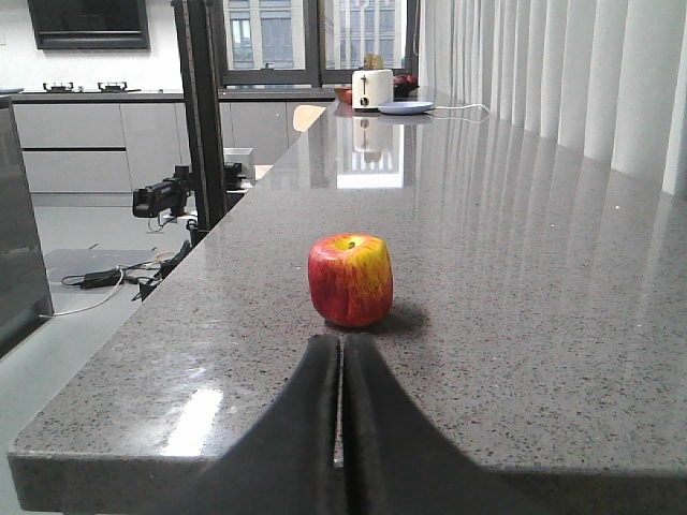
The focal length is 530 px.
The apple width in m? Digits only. 0.06
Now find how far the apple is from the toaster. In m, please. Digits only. 1.90
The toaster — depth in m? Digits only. 2.17
